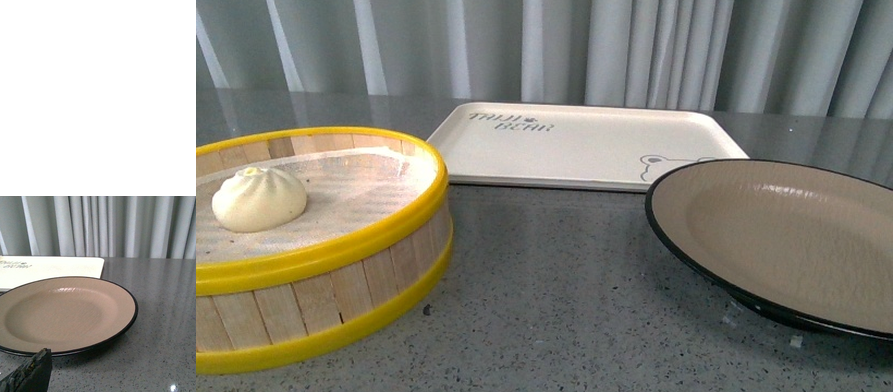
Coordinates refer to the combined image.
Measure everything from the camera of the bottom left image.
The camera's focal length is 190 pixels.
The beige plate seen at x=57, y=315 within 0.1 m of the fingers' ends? no
